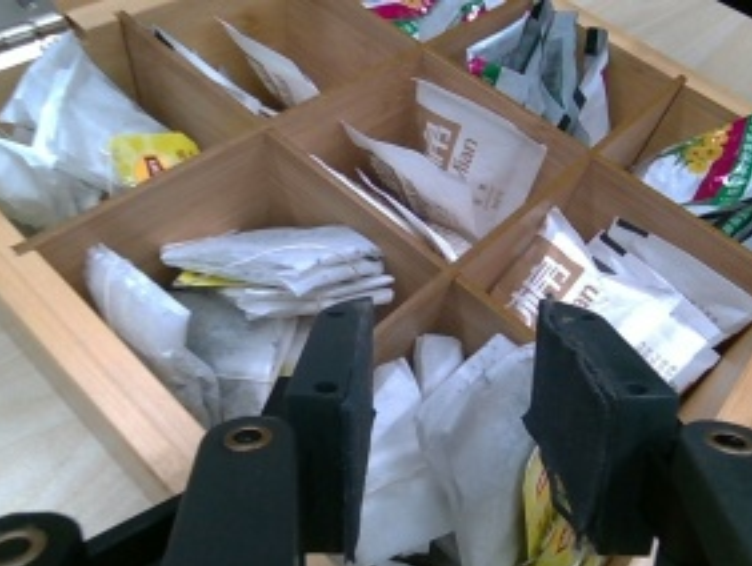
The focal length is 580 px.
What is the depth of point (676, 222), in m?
0.170
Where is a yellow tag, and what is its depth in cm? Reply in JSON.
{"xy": [142, 153], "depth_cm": 16.3}
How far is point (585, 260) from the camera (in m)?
0.171
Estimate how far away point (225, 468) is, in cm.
6.6
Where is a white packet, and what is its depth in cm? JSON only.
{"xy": [148, 316], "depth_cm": 12.5}
